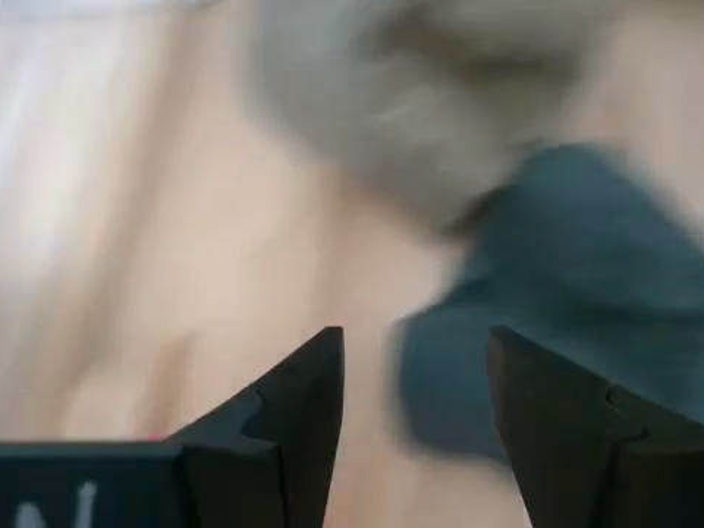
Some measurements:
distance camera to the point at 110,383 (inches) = 10
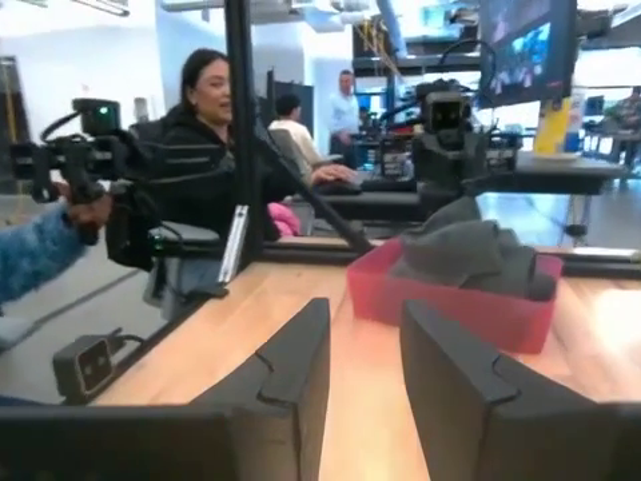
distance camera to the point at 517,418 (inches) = 2
